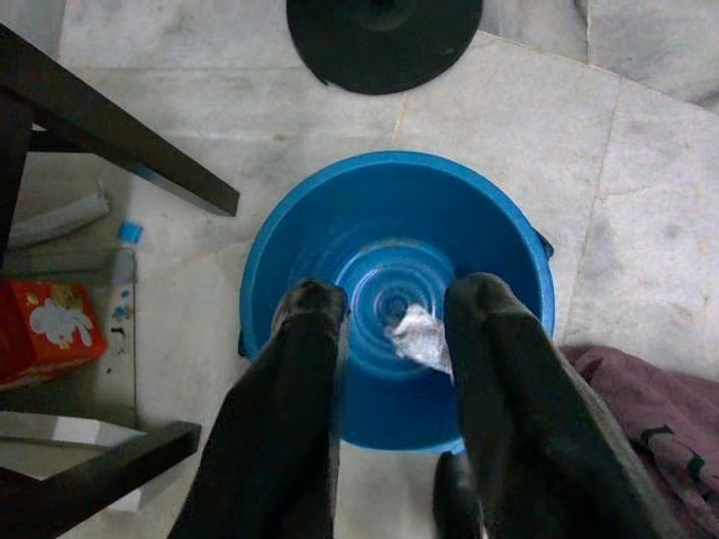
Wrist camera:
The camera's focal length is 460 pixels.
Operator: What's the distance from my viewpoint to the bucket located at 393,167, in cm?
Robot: About 40.4 cm.
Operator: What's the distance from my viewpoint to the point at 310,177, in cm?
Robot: About 40.0 cm.
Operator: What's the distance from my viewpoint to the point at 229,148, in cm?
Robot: About 67.0 cm.
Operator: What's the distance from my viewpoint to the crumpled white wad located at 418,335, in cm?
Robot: About 59.9 cm.
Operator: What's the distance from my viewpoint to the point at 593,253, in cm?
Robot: About 60.6 cm.
